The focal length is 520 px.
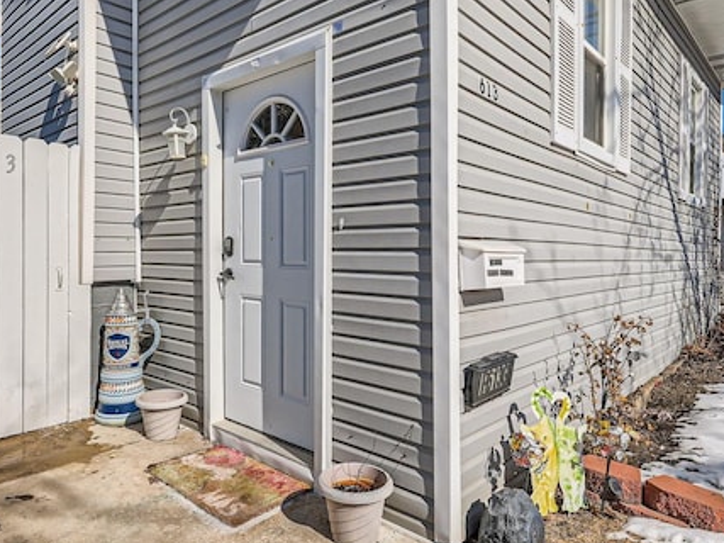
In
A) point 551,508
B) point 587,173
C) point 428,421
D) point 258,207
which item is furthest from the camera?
point 587,173

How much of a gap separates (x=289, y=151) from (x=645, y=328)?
11.4ft

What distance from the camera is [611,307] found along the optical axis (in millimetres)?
4331

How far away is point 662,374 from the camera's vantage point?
18.1ft

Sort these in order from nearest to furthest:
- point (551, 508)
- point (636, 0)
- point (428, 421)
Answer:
1. point (428, 421)
2. point (551, 508)
3. point (636, 0)

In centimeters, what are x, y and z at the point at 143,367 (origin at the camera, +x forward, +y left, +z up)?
(386, 171, -75)

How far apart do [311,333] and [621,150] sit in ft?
9.77

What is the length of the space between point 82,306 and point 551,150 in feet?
11.0

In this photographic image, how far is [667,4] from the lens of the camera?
5.50 meters

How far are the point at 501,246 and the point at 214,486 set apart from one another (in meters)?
1.91

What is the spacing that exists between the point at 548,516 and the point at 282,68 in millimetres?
2774

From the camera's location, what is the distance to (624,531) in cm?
250

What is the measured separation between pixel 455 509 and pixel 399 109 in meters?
1.76

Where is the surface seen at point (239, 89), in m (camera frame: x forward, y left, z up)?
(3.33, 0.79, 1.16)

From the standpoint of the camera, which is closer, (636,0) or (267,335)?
(267,335)

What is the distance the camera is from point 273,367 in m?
3.11

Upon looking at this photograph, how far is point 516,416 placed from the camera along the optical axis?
9.20 ft

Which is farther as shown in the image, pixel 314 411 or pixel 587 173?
pixel 587 173

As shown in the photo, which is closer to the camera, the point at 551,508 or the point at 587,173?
the point at 551,508

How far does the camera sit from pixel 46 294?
11.4ft

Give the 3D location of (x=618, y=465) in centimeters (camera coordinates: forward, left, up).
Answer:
(287, -134, -104)

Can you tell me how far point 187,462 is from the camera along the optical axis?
2955 mm

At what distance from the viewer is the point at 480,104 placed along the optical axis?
251cm
